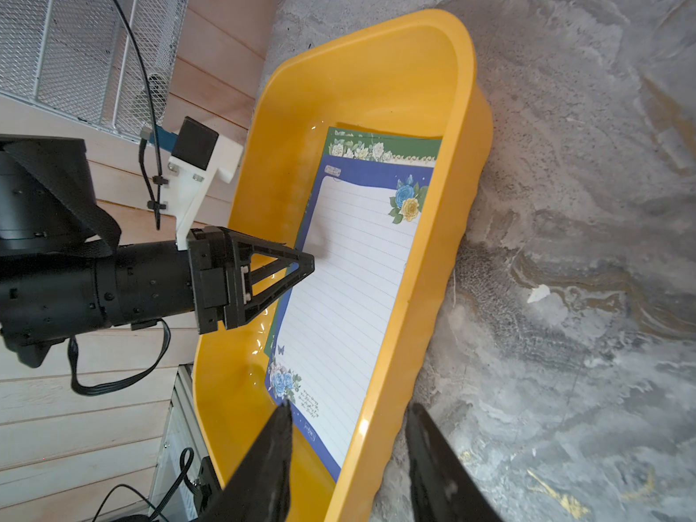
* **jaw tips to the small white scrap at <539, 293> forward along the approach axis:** 7.7 cm.
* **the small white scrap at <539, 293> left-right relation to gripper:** Right.
